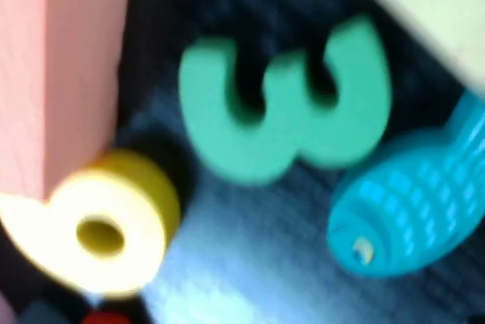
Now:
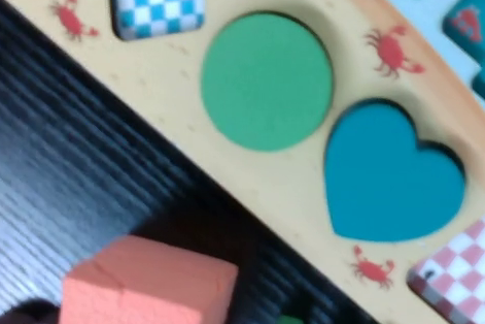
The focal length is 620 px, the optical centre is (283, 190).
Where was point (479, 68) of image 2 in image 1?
out of view
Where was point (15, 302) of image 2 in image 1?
out of view
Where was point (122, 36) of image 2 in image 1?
out of view
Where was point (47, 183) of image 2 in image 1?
out of view
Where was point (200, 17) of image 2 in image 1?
out of view
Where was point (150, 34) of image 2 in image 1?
out of view
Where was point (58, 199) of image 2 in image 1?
out of view
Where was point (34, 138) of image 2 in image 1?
out of view
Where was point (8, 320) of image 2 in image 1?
out of view
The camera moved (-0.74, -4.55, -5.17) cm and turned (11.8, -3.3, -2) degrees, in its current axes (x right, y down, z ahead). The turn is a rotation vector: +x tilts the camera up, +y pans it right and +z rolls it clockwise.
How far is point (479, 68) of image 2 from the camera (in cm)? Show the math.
In image 1: out of view, so can't triangulate
Depth by eye ~ 13.6 cm
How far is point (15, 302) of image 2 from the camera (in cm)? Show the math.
In image 1: out of view, so can't triangulate
Depth by eye ~ 18.0 cm
